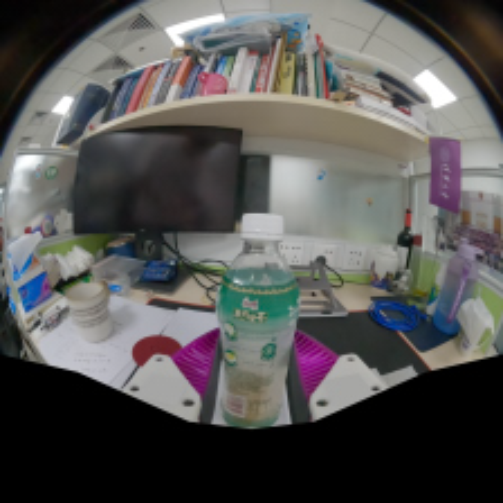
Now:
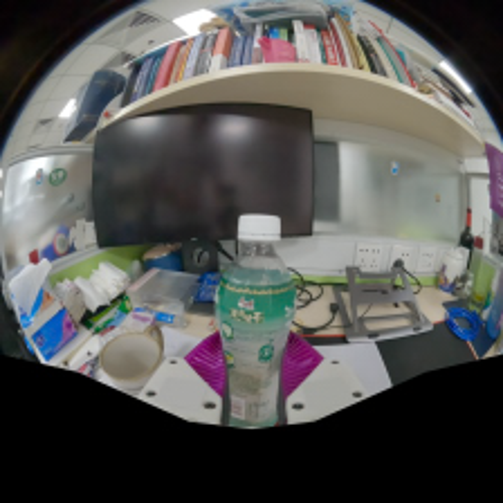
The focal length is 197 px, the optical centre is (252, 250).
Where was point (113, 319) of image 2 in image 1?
[78, 287]
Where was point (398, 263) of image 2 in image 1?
[320, 260]
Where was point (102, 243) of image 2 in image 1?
[77, 230]
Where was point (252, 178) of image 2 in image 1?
[189, 185]
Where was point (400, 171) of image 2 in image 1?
[327, 178]
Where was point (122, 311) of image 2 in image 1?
[85, 282]
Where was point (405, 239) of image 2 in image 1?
[330, 239]
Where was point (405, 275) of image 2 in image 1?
[325, 269]
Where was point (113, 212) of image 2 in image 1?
[88, 205]
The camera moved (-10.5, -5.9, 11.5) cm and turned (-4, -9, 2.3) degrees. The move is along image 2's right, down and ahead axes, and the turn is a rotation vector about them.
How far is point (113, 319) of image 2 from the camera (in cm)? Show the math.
In image 1: (78, 287)
Lens distortion: too large to triangulate
Estimated depth: about 32.8 cm
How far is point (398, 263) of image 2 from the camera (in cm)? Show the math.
In image 1: (320, 260)
Lens distortion: too large to triangulate
Estimated depth: about 44.4 cm
